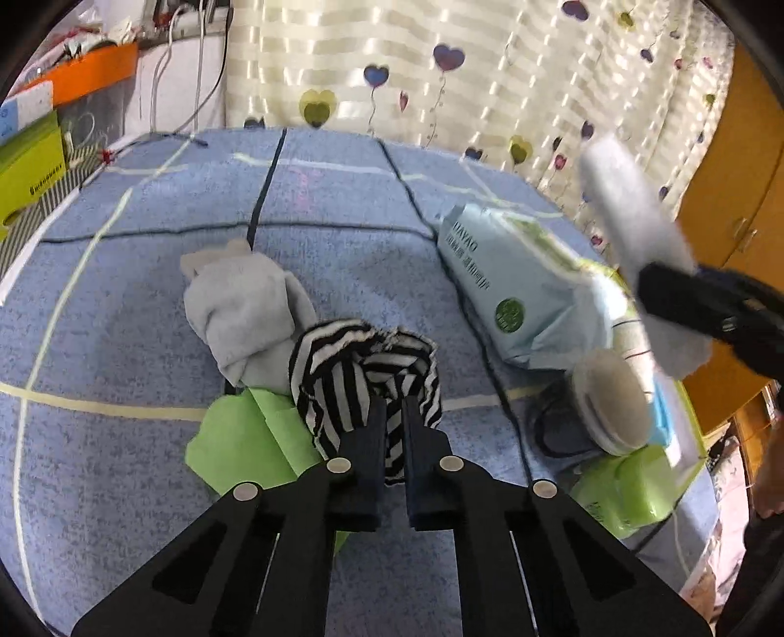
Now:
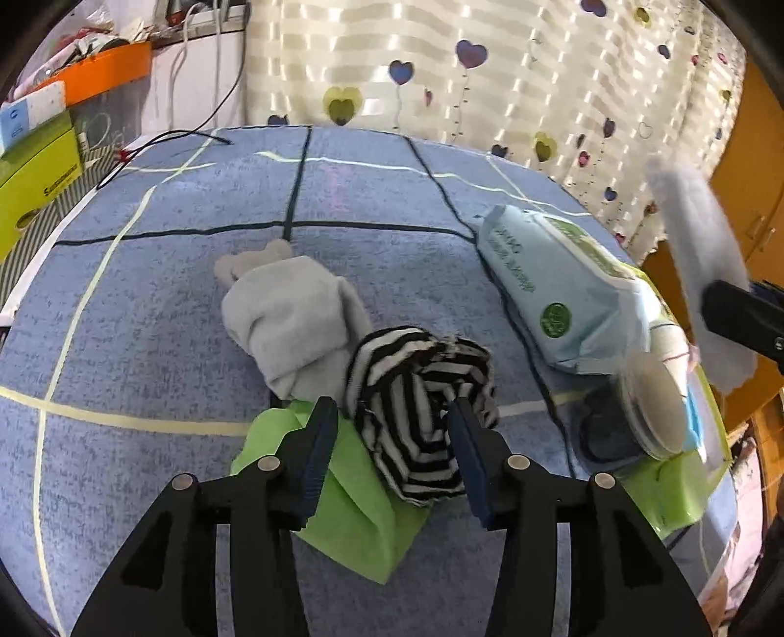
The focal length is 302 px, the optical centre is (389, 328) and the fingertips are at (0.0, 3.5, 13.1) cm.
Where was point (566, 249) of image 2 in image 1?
[522, 245]
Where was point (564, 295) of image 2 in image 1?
[518, 291]
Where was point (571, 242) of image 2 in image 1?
[528, 239]
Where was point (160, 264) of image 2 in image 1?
[134, 262]
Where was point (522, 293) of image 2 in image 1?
[478, 290]
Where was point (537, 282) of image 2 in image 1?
[492, 279]
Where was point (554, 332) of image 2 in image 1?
[508, 328]
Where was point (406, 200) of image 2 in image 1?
[372, 201]
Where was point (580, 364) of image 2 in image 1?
[533, 359]
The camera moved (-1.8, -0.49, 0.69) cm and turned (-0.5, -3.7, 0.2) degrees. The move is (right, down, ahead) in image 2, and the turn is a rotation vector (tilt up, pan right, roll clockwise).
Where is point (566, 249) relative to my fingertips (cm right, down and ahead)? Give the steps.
Same point in image 1: (522, 245)
Lens distortion: too large to triangulate
Depth by eye ≈ 17.8 cm
Right of the camera ≈ 12.3 cm
Down from the camera ≈ -5.5 cm
From the fingertips = (right, down, depth) − fingertips = (12.3, -5.5, 17.8) − (0.0, 3.5, 13.1) = (12.3, -9.0, 4.7) cm
Would the fingertips close on that exact spot? no
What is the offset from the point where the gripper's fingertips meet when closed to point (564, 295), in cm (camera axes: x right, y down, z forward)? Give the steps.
Same point in image 1: (518, 291)
Lens distortion: too large to triangulate
Depth by eye ≈ 17.8 cm
Right of the camera ≈ 11.8 cm
Down from the camera ≈ -2.2 cm
From the fingertips = (right, down, depth) − fingertips = (11.8, -2.2, 17.8) − (0.0, 3.5, 13.1) = (11.8, -5.7, 4.7) cm
Would the fingertips close on that exact spot? no
